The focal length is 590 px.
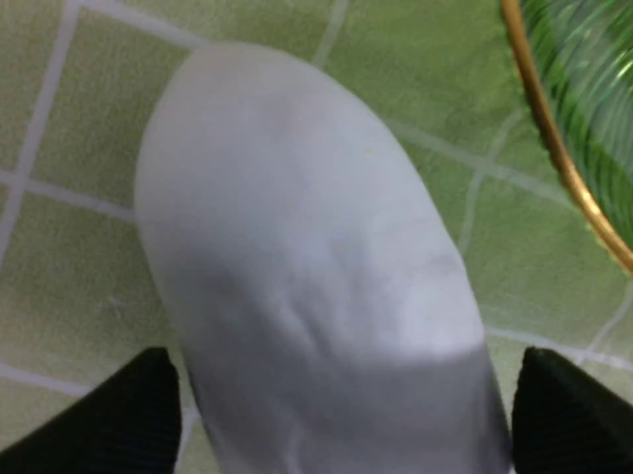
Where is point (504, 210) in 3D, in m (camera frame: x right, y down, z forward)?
(0.047, -0.006, 0.147)

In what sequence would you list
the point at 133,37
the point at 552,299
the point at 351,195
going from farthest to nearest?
the point at 552,299, the point at 133,37, the point at 351,195

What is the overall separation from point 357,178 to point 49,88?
0.065 metres

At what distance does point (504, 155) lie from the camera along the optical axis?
0.474 ft

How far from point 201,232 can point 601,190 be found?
3.98 inches

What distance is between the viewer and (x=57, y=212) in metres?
0.124

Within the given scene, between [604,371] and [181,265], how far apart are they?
0.403 feet

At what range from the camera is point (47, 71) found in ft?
0.392

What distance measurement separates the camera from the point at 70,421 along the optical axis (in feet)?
0.288

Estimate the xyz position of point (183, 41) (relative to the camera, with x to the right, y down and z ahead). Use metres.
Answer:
(-0.027, -0.040, 0.124)

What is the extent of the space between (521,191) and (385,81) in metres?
0.044

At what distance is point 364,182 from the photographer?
103 mm

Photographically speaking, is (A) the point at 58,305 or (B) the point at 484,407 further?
(A) the point at 58,305

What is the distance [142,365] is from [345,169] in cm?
4.9

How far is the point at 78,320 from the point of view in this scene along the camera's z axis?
0.129 m

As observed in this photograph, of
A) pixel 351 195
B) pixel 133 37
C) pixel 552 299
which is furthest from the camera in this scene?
pixel 552 299

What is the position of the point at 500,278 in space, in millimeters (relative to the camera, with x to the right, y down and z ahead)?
(46, 11, 149)

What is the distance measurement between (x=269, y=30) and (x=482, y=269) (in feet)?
0.249

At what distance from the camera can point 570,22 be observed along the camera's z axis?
0.143 m

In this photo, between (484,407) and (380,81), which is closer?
(484,407)

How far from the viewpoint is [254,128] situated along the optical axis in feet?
0.333

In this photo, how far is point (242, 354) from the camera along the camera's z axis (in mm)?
105

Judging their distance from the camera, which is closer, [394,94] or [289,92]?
[289,92]
